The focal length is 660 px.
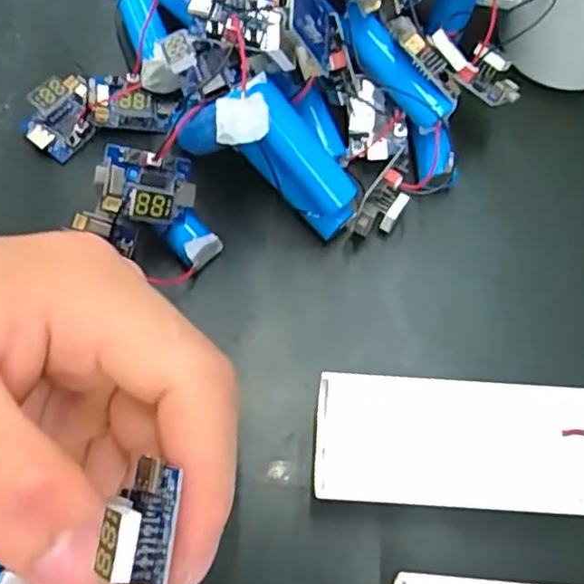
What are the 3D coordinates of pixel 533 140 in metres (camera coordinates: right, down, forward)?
(0.096, -0.060, 0.260)

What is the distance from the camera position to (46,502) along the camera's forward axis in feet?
0.425

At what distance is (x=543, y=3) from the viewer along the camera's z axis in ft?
0.733

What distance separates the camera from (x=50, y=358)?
0.147 meters

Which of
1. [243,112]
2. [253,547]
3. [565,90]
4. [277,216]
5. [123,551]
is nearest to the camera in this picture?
[123,551]

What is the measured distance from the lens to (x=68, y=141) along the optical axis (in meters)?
0.245

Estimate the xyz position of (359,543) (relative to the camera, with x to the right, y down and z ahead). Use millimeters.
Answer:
(21, 76, 205)

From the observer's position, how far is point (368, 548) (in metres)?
0.204

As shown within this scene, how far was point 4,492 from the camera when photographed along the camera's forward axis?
4.93 inches

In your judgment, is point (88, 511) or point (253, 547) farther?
point (253, 547)

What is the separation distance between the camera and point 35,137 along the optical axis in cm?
24.3

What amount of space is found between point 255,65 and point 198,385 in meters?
0.111

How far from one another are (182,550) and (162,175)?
12.3 cm

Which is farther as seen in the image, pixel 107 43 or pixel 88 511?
pixel 107 43

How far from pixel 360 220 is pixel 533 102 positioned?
9.7cm

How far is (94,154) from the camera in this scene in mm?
247

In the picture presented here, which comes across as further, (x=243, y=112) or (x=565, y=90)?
(x=565, y=90)

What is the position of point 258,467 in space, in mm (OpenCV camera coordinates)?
(-11, 56, 214)

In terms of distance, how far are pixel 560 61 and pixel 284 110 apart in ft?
0.370

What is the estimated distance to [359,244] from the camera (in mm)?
236

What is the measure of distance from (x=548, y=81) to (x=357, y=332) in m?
0.127

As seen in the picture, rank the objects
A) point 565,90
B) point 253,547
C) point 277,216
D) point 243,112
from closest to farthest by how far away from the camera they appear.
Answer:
point 243,112 < point 253,547 < point 277,216 < point 565,90
